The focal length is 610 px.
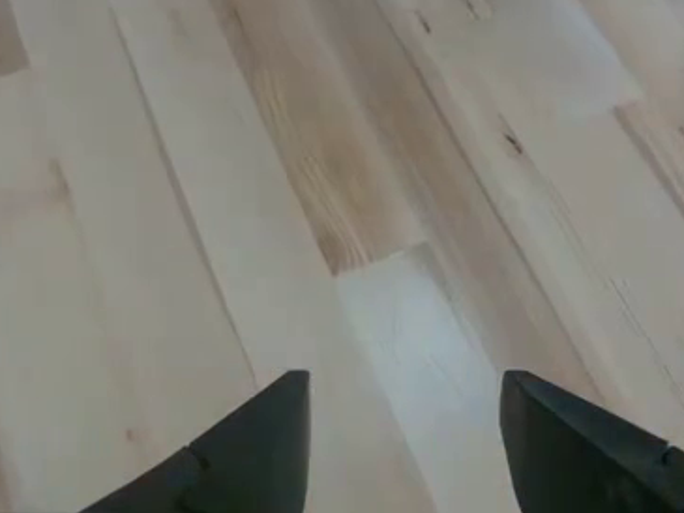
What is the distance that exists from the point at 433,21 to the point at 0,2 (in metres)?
0.207

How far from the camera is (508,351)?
0.241m

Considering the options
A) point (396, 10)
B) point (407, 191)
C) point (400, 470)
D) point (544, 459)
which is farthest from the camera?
point (396, 10)

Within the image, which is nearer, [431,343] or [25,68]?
[431,343]

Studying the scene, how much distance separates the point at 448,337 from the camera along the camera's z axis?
0.242m

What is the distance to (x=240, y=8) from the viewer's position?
0.985ft

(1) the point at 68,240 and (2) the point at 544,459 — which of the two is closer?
(2) the point at 544,459

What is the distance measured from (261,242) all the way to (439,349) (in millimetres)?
85

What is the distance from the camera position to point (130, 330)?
237mm

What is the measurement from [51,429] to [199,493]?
189 mm

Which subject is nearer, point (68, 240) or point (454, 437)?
point (454, 437)

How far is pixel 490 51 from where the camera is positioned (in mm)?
298

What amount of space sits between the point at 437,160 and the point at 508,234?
4.6 centimetres

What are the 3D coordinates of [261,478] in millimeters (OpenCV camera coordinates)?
(-9, 26, 69)

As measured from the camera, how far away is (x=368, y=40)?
0.974ft

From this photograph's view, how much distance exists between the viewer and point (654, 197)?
27.1cm

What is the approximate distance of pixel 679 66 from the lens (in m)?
0.301

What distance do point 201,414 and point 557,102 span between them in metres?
0.213

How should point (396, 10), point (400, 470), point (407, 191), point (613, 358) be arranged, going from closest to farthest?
point (400, 470) < point (613, 358) < point (407, 191) < point (396, 10)

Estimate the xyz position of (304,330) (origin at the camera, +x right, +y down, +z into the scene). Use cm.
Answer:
(-1.5, 3.0, 24.0)

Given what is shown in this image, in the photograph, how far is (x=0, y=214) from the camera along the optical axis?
0.253m

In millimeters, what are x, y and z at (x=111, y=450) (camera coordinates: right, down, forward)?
(-84, 71, 219)

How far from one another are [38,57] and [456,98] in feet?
0.635
